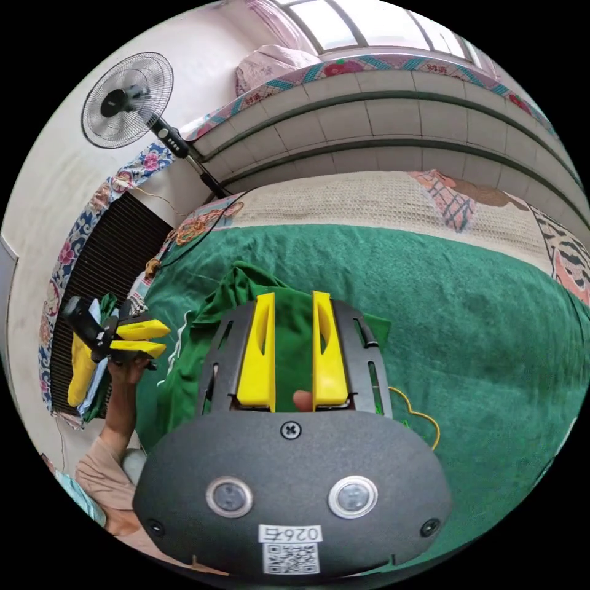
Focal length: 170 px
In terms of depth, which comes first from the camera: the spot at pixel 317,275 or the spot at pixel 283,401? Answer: I'd say the spot at pixel 283,401.
